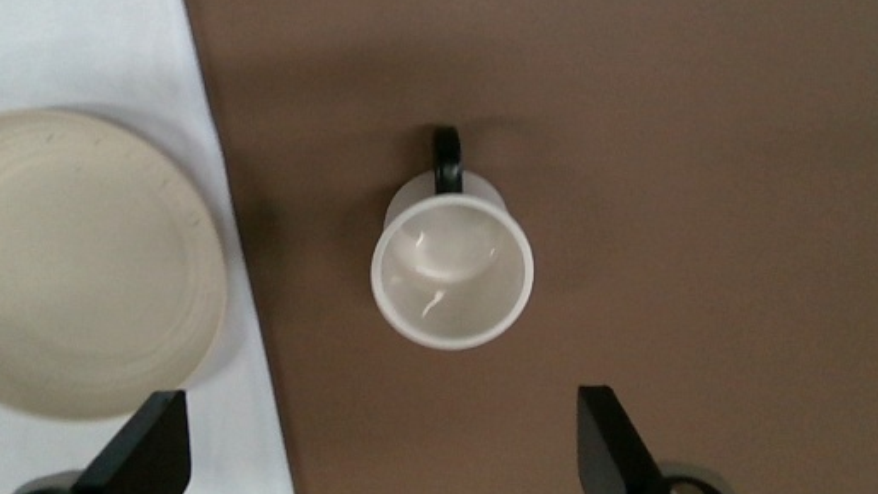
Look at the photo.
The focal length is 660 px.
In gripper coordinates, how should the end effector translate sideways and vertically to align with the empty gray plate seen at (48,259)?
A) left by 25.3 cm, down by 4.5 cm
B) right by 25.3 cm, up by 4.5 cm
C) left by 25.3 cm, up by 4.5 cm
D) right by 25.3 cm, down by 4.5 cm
A) left by 25.3 cm, down by 4.5 cm
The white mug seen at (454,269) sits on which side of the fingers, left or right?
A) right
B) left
A) right
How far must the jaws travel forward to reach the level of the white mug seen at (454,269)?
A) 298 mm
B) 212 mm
A) 298 mm
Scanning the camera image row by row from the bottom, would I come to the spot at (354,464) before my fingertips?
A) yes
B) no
A) yes
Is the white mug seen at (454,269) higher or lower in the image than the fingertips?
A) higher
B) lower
A) higher
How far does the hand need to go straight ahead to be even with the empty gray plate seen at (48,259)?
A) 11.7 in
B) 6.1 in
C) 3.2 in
A) 11.7 in
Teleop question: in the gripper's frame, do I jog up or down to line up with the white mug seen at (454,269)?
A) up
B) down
B) down
